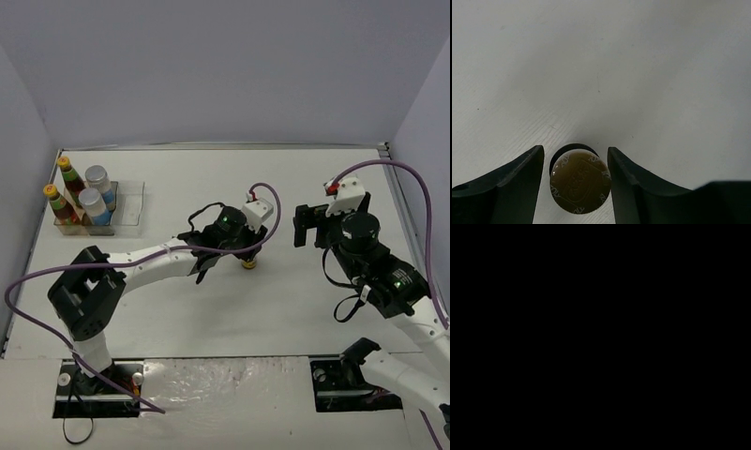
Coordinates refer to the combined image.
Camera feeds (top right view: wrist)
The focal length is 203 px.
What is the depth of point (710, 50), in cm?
26.5
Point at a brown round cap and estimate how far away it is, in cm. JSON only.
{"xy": [580, 181], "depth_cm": 9.2}
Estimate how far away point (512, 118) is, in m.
0.235
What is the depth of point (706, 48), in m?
0.265
